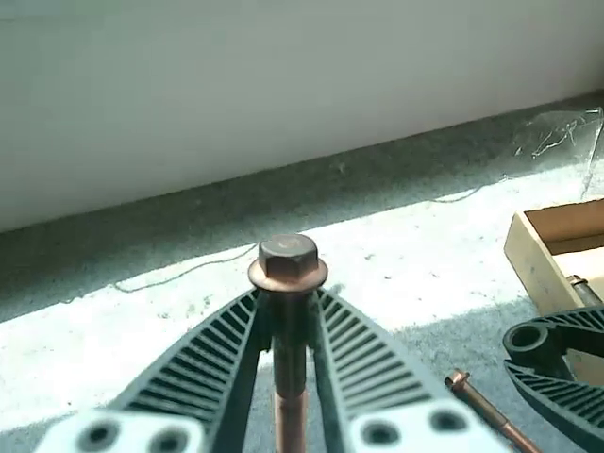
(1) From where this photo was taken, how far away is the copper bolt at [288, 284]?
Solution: About 0.110 metres.
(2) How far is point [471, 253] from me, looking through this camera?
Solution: About 0.398 metres.
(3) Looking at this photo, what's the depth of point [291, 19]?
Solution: About 0.418 metres.
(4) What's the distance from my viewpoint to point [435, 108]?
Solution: About 0.525 metres.
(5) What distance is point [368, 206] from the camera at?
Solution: About 0.461 metres.
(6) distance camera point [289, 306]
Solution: About 0.115 metres.
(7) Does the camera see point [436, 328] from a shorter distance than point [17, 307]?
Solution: Yes.
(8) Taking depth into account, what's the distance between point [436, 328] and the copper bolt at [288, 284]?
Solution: About 0.272 metres.
